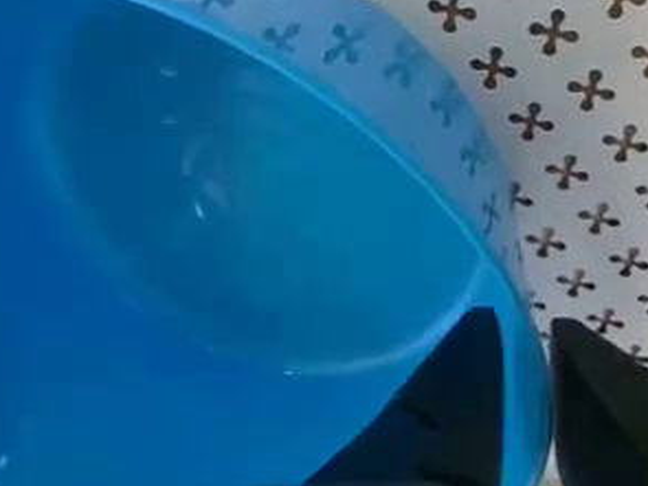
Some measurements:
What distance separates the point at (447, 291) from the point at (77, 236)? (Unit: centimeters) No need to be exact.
Roughly 8 centimetres.
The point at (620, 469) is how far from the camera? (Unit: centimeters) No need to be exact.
Roughly 7 centimetres.
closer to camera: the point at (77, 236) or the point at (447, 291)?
The point at (447, 291).
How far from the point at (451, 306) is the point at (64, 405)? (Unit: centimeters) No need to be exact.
Roughly 8 centimetres.
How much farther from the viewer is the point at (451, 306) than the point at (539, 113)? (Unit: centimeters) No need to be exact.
Roughly 3 centimetres.
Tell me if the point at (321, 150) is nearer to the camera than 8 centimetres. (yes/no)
No.
